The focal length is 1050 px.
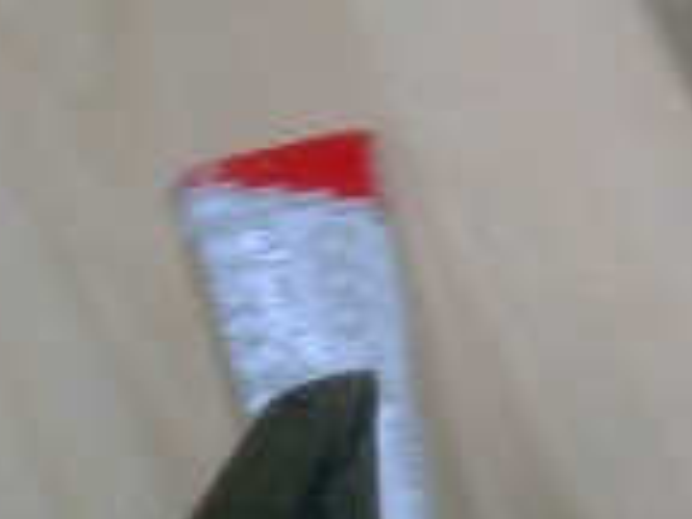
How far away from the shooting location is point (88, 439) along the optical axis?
0.551ft

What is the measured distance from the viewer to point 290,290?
0.553 feet

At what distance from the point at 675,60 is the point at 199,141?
3.26 inches

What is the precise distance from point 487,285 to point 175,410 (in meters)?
0.053

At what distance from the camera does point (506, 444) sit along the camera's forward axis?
0.525ft

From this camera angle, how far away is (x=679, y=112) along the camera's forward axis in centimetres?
17.7

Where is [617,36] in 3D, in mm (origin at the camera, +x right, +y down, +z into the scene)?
(48, -39, 183)

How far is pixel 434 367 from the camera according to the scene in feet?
0.544

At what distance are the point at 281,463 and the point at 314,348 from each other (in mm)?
80

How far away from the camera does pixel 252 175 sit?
178mm

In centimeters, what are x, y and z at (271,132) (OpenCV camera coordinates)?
(-1.2, -2.1, 18.4)

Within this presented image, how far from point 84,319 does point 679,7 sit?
115 millimetres

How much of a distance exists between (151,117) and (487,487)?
85 millimetres

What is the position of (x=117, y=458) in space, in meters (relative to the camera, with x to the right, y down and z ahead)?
(-0.035, 0.031, 0.166)

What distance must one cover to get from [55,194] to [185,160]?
22 mm

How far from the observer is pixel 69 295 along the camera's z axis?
17.7 cm

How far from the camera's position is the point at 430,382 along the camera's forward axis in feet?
0.541

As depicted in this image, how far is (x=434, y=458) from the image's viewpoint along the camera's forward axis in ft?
0.526
